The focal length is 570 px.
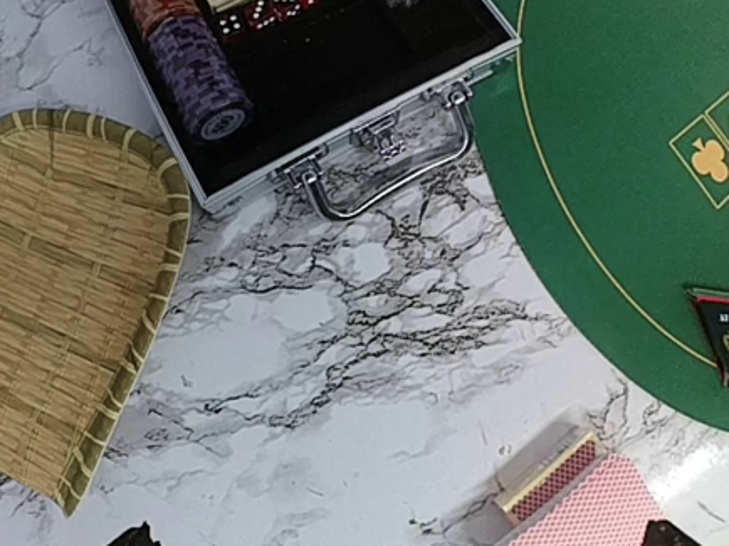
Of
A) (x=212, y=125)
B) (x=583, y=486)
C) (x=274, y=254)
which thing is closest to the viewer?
(x=583, y=486)

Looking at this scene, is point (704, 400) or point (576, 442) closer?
point (576, 442)

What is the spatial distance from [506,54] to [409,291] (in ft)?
0.49

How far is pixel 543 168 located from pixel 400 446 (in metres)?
0.18

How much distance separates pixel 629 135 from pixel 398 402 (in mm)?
222

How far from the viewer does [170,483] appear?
0.29m

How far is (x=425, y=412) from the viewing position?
0.30 m

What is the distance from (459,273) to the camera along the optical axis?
12.36 inches

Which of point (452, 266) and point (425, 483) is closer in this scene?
point (425, 483)

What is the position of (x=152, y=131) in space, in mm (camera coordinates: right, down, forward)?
(-130, -86, 323)

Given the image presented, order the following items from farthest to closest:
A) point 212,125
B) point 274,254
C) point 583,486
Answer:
point 274,254
point 212,125
point 583,486

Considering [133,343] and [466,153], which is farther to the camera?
[466,153]

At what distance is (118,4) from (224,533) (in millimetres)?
319

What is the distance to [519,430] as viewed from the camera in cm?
29.9

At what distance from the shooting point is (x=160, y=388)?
29.8 cm

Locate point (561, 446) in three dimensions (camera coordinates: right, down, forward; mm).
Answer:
(111, 98, 297)

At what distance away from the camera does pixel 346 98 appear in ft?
1.05

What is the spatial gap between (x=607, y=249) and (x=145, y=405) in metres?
0.28

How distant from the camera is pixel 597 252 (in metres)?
0.32

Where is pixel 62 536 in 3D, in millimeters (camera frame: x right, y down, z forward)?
(-181, 155, 280)

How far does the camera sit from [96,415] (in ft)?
0.87

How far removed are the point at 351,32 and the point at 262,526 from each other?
0.961 ft

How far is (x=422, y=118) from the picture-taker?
1.080ft
